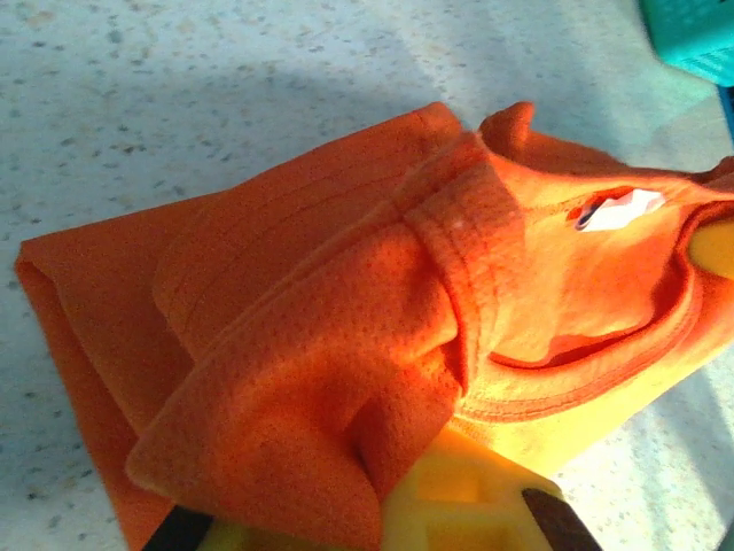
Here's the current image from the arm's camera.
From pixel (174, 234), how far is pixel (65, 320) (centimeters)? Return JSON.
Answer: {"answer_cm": 3.8}
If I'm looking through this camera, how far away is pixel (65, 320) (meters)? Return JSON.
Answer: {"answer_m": 0.122}
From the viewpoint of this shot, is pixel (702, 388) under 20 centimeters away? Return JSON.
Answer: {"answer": false}
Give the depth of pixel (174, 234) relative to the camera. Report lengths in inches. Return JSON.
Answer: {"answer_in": 5.5}
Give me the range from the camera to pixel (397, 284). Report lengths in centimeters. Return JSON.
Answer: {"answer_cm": 6.4}
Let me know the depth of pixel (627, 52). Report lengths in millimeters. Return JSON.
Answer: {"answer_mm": 390}
